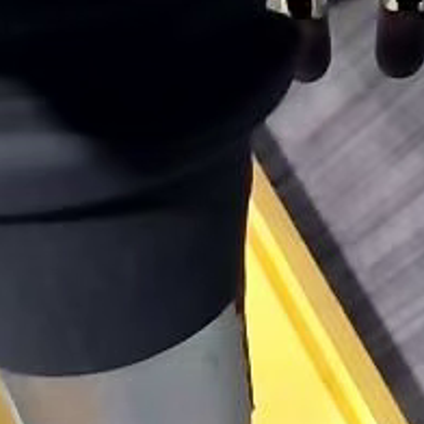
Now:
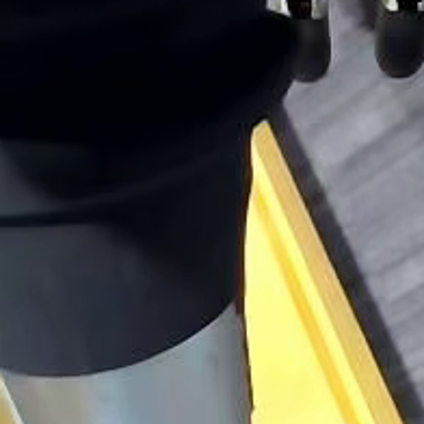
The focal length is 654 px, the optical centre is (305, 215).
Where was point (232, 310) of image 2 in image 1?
on the gripper
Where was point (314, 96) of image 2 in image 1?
hidden
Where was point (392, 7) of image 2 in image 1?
on the gripper
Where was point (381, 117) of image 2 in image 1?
[341, 89]
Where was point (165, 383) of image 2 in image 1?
on the gripper
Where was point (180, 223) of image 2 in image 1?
on the gripper
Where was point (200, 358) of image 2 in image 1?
on the gripper
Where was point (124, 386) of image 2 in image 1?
on the gripper
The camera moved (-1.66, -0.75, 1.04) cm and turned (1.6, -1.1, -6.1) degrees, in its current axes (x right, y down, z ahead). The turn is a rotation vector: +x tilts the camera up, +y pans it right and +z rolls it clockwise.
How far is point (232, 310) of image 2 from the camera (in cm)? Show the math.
Same point in image 1: it moves with the camera, so can't triangulate
Depth: about 8.1 cm
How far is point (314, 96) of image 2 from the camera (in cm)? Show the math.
Same point in image 1: hidden, so can't triangulate
Depth: about 77.5 cm
